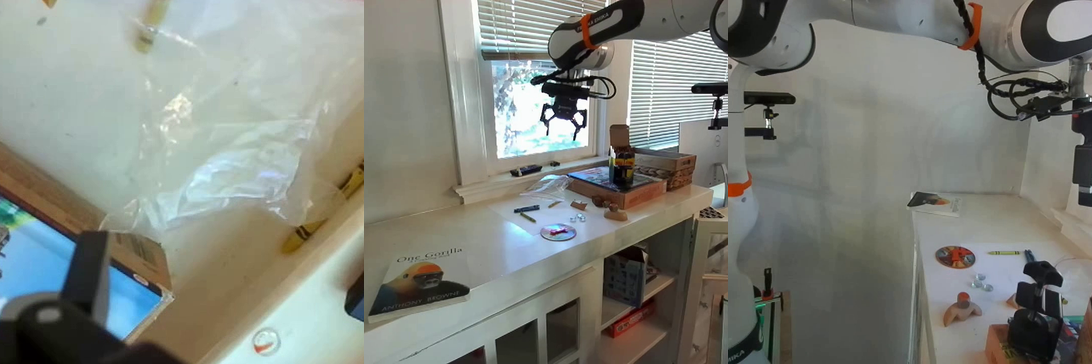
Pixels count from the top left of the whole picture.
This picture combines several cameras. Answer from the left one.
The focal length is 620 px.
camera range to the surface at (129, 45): 0.352 meters
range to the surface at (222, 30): 0.359 meters
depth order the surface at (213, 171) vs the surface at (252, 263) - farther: The surface at (252, 263)
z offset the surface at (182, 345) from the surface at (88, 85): 0.097 meters
